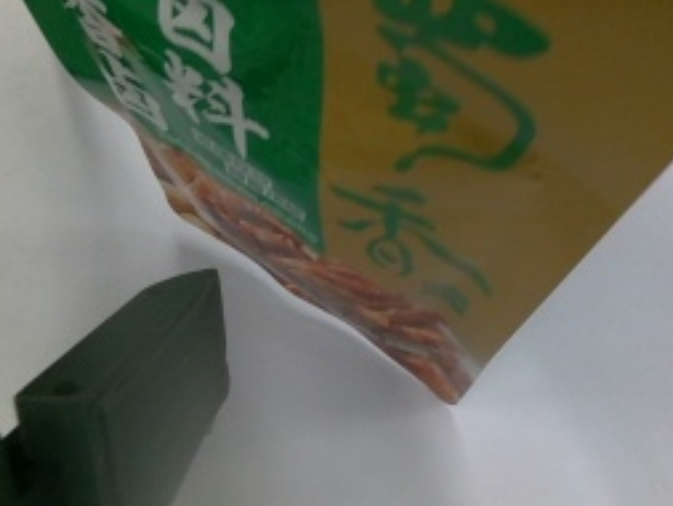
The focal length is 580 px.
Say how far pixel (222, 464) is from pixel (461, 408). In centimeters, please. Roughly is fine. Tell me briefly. Best guess: 10 cm.
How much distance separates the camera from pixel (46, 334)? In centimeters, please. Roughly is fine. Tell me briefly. Maybe 28 cm.
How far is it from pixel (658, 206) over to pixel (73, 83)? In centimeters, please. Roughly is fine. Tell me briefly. Somewhere around 33 cm.
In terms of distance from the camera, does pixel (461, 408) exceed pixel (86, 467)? yes
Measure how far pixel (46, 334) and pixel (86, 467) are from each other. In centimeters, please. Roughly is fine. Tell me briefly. Somewhere around 24 cm.
